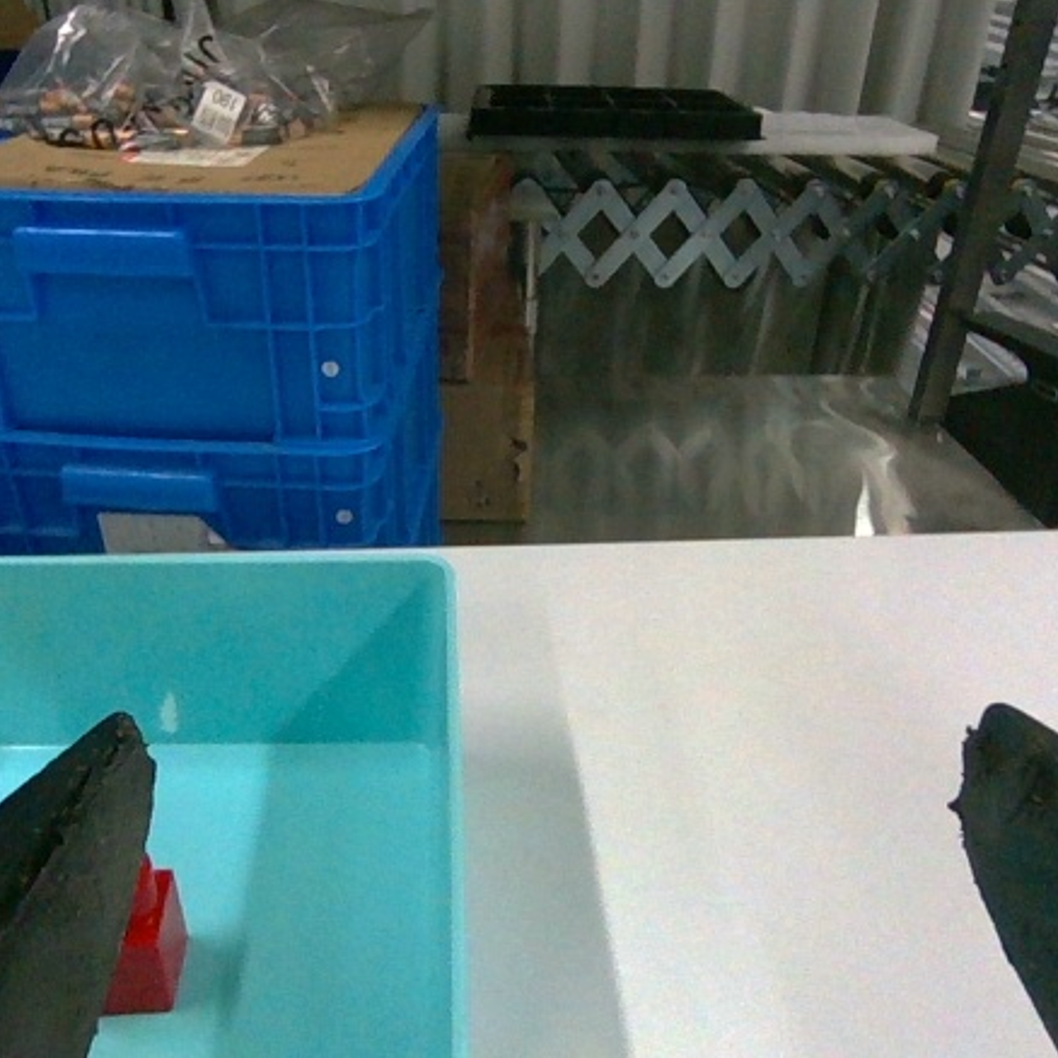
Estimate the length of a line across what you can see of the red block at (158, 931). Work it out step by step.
Real size ≈ 4.7 cm
Endpoints: (137, 1013), (173, 878)
Apparent size = √((173 - 137)² + (1013 - 878)²) = 140 px
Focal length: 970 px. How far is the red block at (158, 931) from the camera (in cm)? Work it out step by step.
Depth = focal length × real size / apparent size = 970 × 4.7 / 140 = 32.6 cm
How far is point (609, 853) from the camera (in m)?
0.408
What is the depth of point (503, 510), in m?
1.146
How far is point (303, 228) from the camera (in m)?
0.567
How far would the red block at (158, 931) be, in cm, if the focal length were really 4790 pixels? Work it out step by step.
Depth = focal length × real size / apparent size = 4790 × 4.7 / 140 = 160.8 cm
